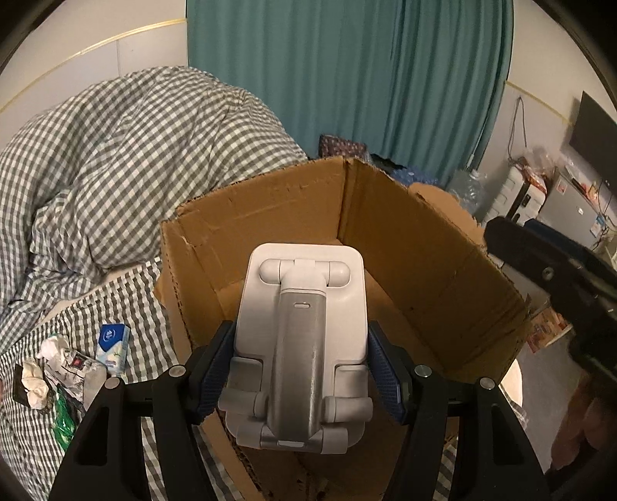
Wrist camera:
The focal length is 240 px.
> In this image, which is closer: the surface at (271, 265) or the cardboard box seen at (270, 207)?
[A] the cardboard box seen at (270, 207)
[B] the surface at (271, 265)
B
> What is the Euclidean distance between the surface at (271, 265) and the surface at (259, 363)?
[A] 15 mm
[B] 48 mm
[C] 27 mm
B
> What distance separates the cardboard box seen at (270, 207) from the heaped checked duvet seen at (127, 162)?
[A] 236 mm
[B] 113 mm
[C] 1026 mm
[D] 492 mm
A
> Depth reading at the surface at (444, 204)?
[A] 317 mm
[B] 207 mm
B
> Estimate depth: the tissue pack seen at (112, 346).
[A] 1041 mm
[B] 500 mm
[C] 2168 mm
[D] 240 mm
D
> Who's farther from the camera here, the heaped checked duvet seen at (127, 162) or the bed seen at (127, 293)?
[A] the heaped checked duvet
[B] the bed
B
